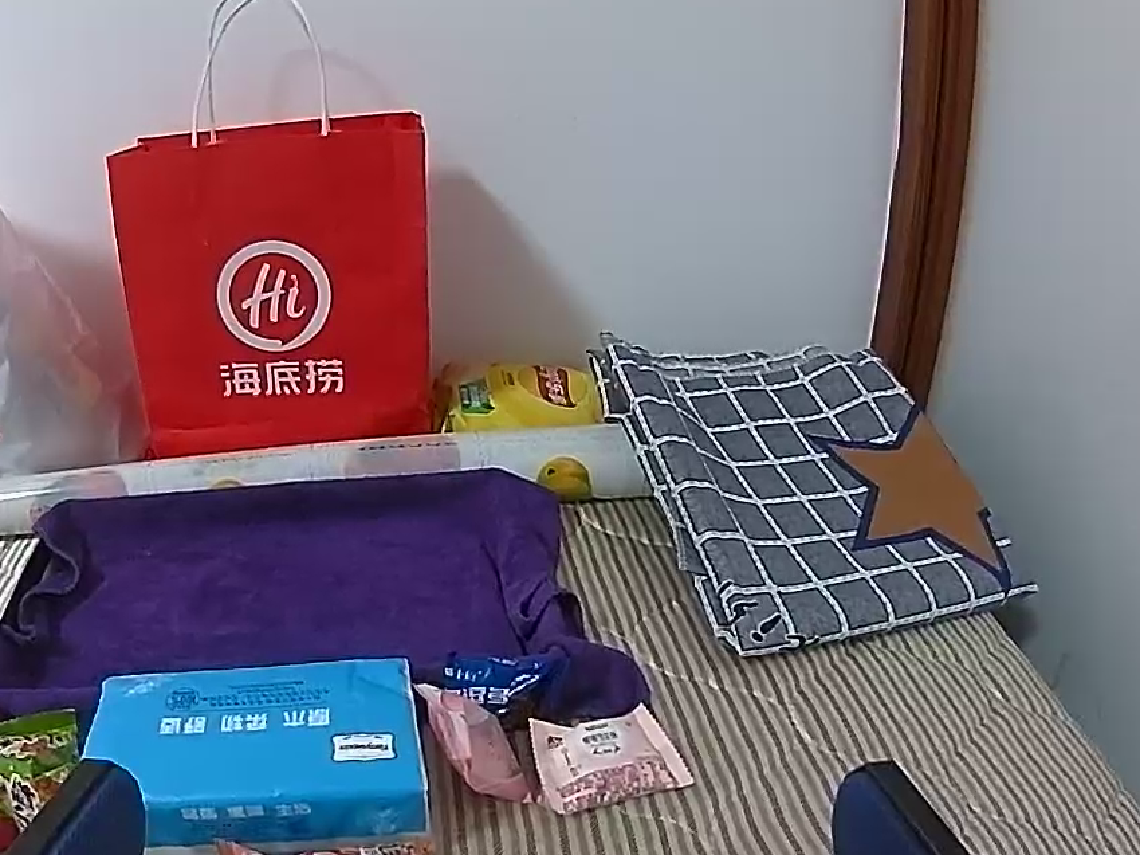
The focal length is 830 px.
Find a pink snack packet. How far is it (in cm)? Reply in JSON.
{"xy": [589, 764], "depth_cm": 39.1}
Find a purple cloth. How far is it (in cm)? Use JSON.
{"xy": [419, 571], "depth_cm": 54.0}
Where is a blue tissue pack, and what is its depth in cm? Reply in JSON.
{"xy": [276, 759], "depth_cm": 33.6}
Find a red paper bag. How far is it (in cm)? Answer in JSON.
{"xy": [270, 250], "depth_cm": 54.7}
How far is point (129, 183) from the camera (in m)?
0.503
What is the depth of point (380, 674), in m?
0.386
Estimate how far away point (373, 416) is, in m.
0.623
